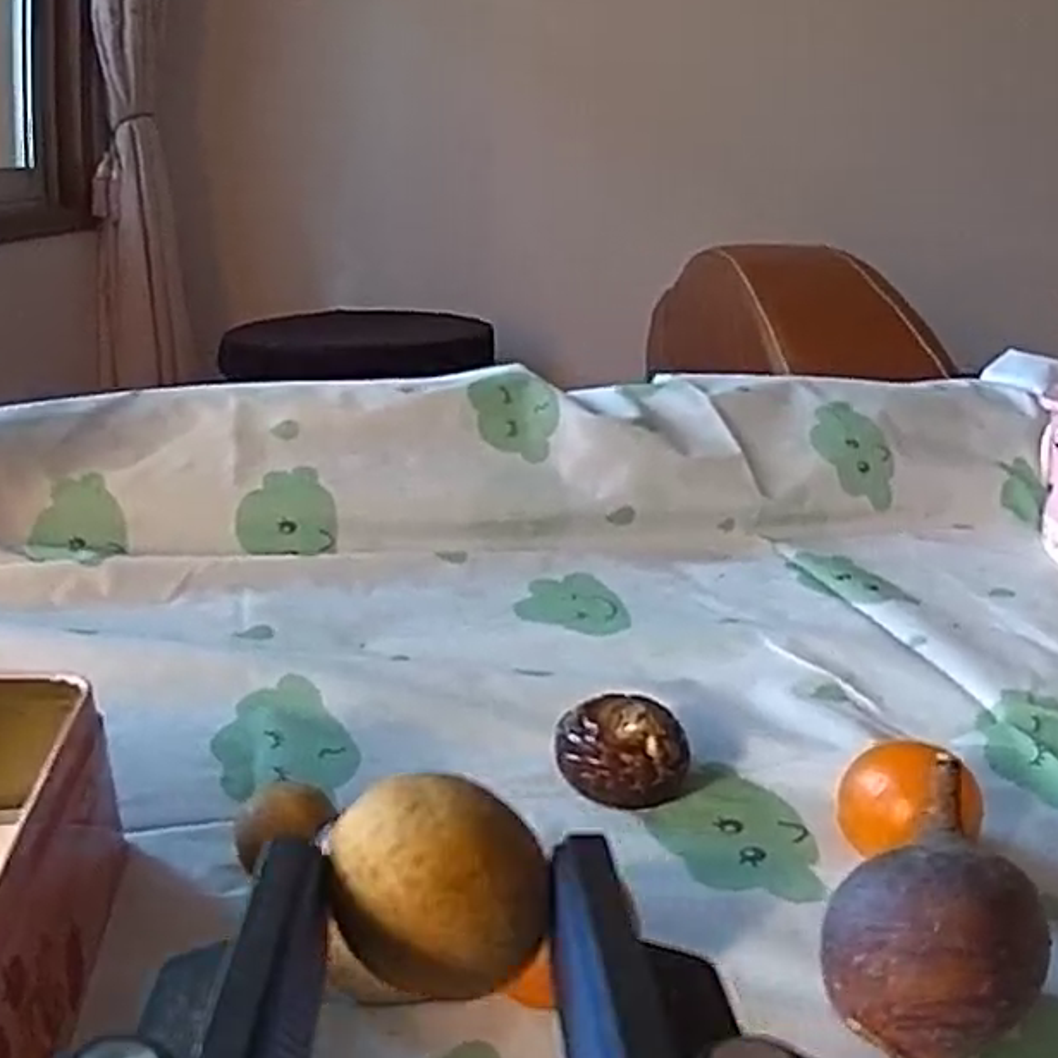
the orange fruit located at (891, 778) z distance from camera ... 24.4 cm
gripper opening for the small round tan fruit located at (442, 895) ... 2.3 cm
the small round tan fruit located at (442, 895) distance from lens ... 10.8 cm
